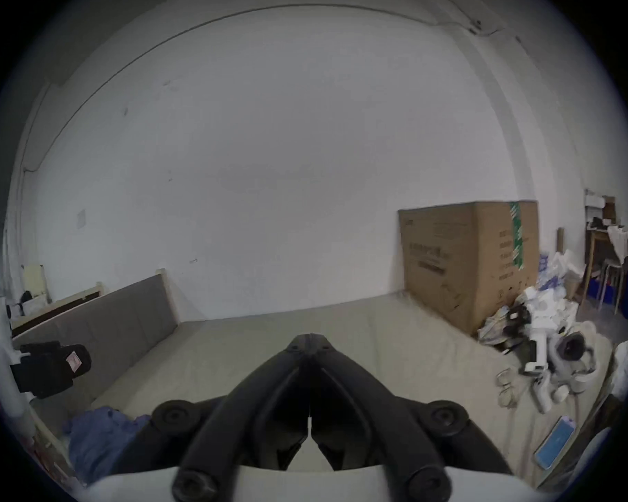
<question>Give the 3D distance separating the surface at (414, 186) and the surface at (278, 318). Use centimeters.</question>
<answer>111.4 centimeters.</answer>
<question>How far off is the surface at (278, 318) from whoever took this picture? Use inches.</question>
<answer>40.2 inches.</answer>
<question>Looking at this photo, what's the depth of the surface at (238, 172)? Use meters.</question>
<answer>0.996 meters.</answer>
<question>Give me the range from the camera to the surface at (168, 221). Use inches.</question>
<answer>39.5 inches.</answer>
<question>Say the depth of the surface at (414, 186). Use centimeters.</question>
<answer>105.7 centimeters.</answer>
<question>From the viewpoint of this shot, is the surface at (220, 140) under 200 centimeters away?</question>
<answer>Yes.</answer>
